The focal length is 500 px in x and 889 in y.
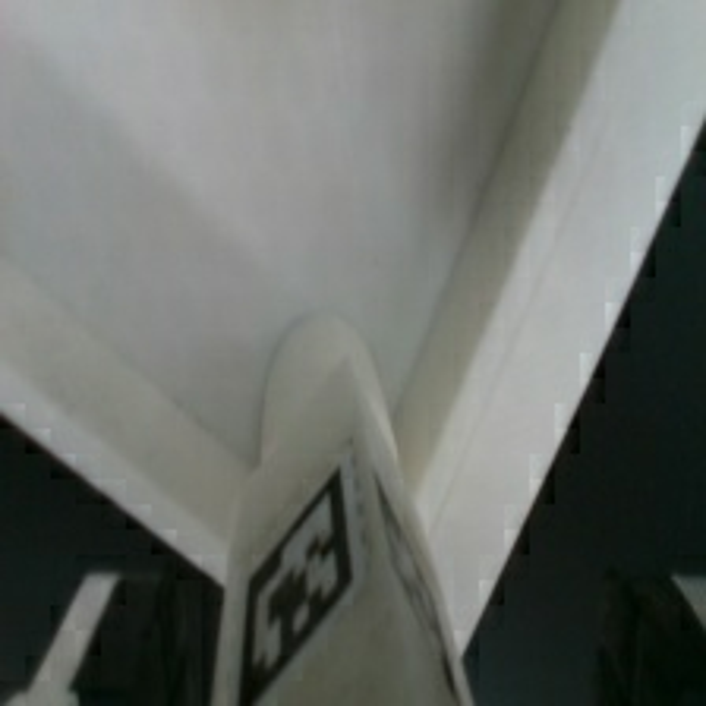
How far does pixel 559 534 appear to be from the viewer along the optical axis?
0.553ft

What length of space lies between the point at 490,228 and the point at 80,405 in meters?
0.111

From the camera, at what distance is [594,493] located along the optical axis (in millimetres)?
167

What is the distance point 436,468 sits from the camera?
0.125m

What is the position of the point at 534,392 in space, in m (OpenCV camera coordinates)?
(0.043, 0.006, 0.122)

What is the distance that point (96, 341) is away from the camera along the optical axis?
5.23 inches

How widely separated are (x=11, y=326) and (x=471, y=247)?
0.395 feet

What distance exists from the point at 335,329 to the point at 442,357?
0.099 feet

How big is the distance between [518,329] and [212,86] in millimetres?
82

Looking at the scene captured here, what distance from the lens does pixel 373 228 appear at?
0.448ft

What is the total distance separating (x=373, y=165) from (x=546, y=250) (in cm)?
4.6

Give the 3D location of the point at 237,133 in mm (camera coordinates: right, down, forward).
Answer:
(-31, -31, 127)

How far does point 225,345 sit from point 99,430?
0.116 ft

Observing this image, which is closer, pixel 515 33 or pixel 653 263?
pixel 515 33

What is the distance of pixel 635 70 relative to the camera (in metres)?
0.110

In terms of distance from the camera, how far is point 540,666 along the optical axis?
17.9cm

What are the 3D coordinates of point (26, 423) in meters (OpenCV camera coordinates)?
(-0.086, 0.011, 0.130)

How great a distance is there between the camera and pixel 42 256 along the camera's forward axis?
127mm

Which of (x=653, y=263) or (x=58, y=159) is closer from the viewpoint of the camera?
(x=58, y=159)

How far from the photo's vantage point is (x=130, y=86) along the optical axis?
122 mm

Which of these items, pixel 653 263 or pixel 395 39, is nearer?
pixel 395 39
